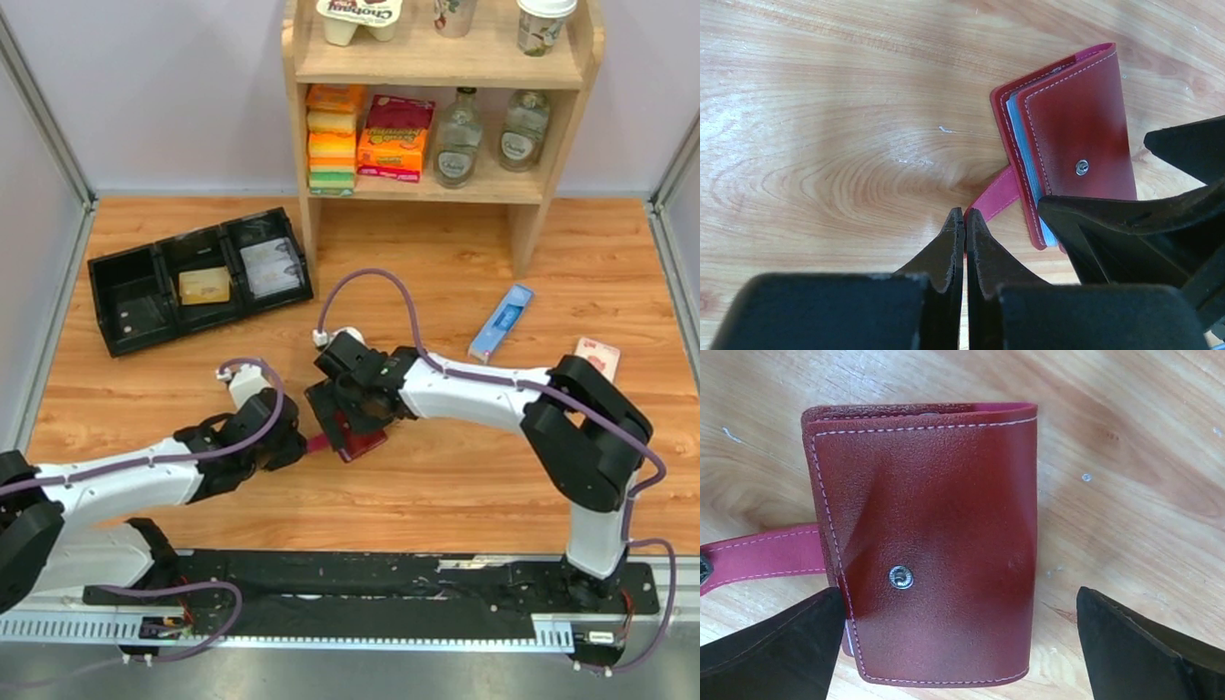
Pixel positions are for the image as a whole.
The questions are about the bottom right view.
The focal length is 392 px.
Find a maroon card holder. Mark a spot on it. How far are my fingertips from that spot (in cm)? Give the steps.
Where the fingertips would meet: pixel (944, 599), depth ≈ 14.9 cm
Maroon card holder: pixel (929, 536), depth ≈ 12.6 cm
Ahead = object depth - fingertip depth = 12.6 - 14.9 = -2.3 cm
Right of the fingertips ≈ -0.4 cm
Down from the fingertips ≈ -2.3 cm
Distance = √(ahead² + right² + down²) = √((-2.3)² + (-0.4)² + (-2.3)²) = 3.3 cm
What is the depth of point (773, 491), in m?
0.14
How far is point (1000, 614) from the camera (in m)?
0.14
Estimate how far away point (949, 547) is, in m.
0.13
